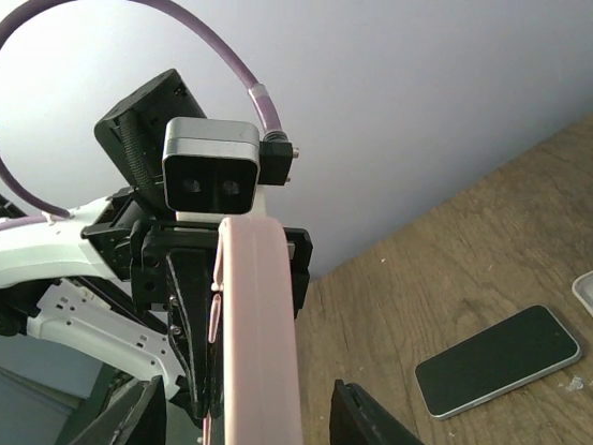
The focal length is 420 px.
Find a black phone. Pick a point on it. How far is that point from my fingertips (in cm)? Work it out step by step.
Where the fingertips would meet: at (254, 408), depth ≈ 9.5 cm
Black phone: at (530, 345), depth ≈ 39.4 cm
Ahead = object depth − fingertip depth = 39.4 − 9.5 = 29.9 cm
Right of the fingertips ≈ 26.7 cm
Down from the fingertips ≈ 5.0 cm
Straight-line distance = √(ahead² + right² + down²) = √(29.9² + 26.7² + 5.0²) = 40.4 cm
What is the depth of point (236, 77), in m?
0.620
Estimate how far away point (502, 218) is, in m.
0.535
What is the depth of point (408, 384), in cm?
47.0
